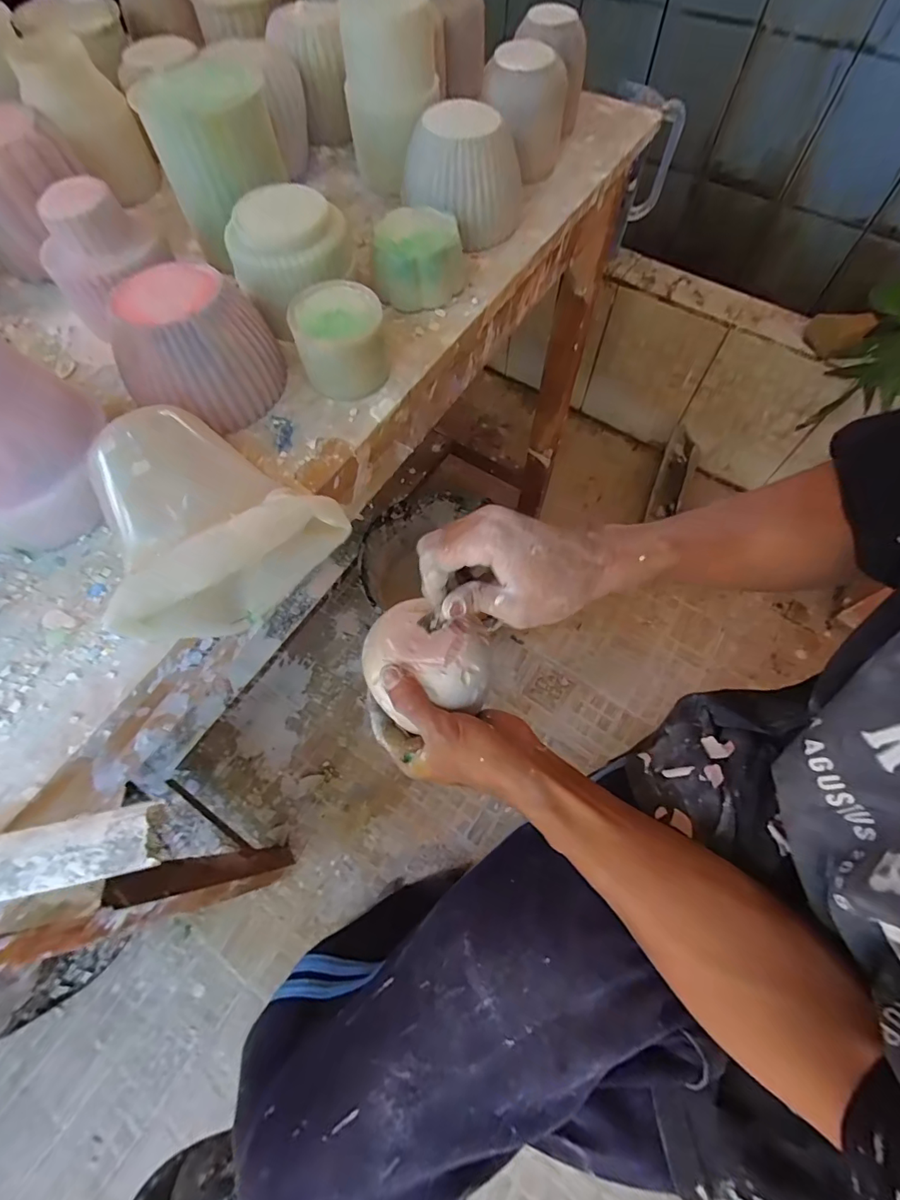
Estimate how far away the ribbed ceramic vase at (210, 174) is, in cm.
38.2
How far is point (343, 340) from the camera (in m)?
0.330
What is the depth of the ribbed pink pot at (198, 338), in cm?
33.4
